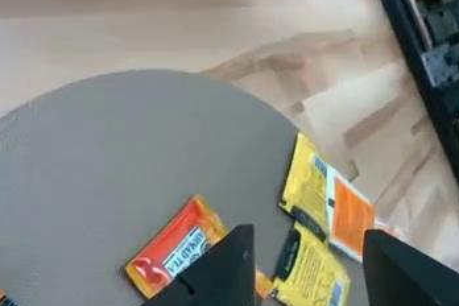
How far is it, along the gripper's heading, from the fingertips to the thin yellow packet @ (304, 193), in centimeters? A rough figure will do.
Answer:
20 cm in the pointing direction.
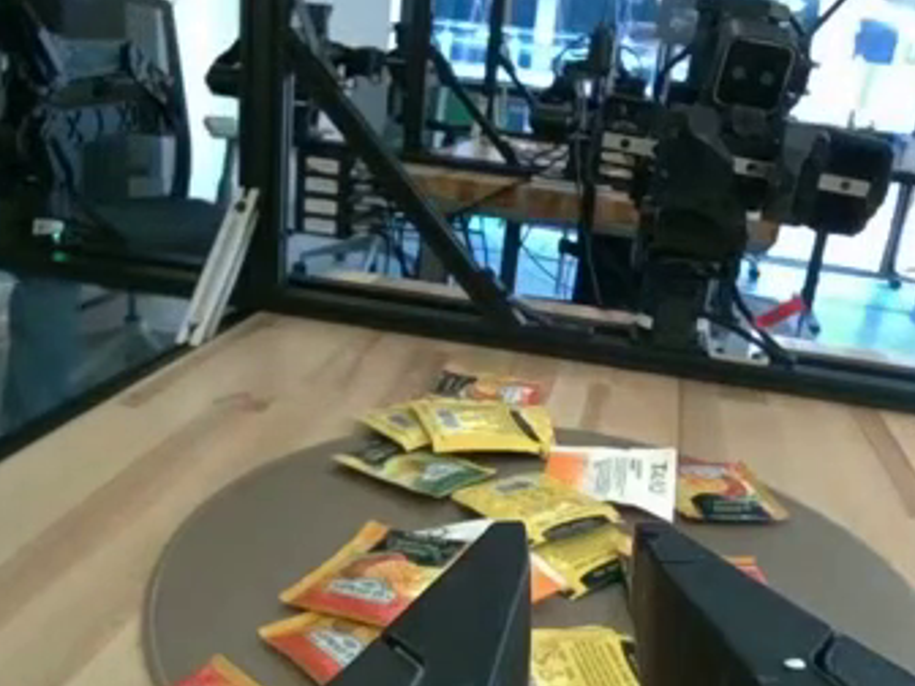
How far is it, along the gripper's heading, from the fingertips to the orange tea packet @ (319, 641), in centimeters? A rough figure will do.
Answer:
21 cm in the pointing direction.
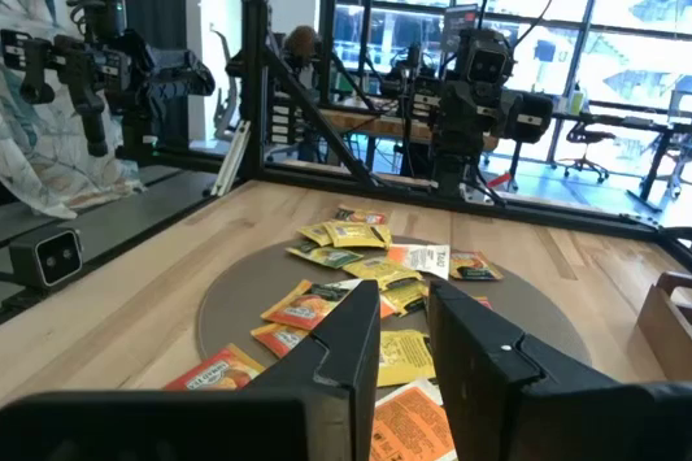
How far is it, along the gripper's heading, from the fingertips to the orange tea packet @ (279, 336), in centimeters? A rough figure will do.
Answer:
21 cm in the pointing direction.
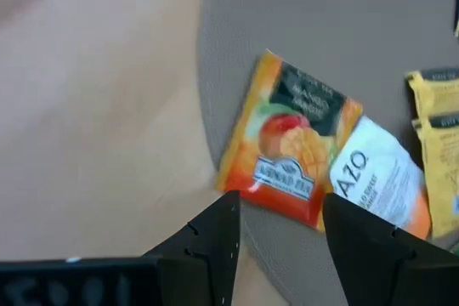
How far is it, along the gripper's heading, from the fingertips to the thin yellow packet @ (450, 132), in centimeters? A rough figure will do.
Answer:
8 cm in the pointing direction.
